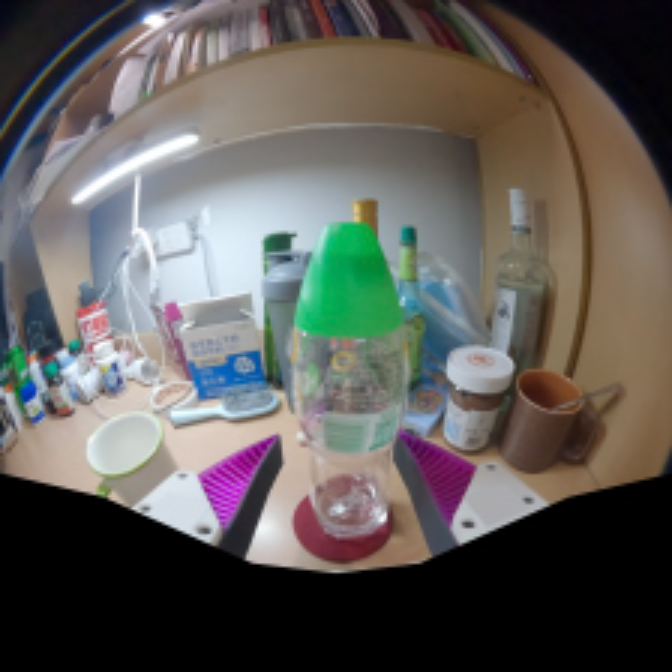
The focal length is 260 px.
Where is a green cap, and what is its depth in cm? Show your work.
Pixel: (349, 289)
Edge pixels: (304, 280), (391, 280)
Size in the image = 391 - 304 = 87 px
Physical size ≈ 4.0 cm
Depth = focal length × physical size / size in the image = 260 × 4.0 / 87 = 12.0 cm
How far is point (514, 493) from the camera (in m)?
0.067
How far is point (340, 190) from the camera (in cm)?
51.3
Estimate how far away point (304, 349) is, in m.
0.116
